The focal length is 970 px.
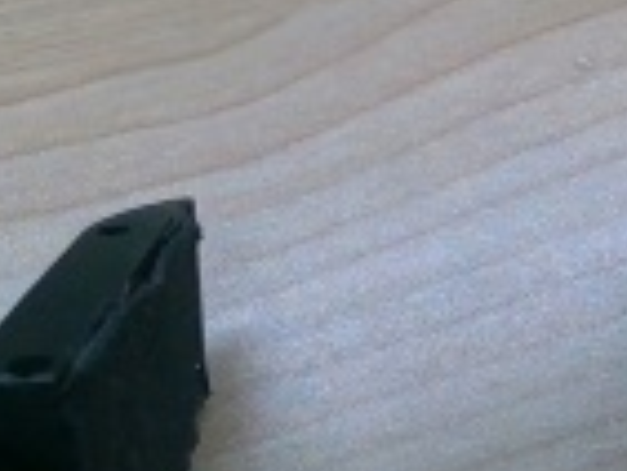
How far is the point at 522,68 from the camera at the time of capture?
0.129 meters

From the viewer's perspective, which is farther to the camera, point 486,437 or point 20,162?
point 20,162

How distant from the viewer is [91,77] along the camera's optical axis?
0.132 metres

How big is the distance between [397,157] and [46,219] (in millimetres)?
44

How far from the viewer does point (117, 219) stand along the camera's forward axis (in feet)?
0.297

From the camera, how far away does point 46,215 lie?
122 mm

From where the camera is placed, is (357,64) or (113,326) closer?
(113,326)

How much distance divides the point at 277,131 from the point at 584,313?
4.5cm

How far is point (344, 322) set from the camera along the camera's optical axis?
0.113 m

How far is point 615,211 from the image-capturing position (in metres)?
0.117

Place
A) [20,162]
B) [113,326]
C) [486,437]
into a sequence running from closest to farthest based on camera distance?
[113,326] → [486,437] → [20,162]

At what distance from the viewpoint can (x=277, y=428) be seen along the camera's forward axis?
107 mm

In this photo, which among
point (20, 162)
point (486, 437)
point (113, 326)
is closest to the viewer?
point (113, 326)

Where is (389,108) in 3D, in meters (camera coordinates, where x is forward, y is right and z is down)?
(0.127, 0.010, -0.017)

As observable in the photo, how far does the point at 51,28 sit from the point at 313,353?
6.1 cm

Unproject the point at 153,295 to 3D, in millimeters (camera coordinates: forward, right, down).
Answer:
(80, -13, 5)

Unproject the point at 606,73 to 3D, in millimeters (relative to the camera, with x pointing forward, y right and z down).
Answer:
(128, 40, -22)

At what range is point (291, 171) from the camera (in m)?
0.123

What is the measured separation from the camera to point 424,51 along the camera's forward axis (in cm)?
13.1

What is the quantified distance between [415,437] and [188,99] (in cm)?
5.4

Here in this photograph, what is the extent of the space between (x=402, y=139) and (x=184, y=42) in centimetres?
3.4
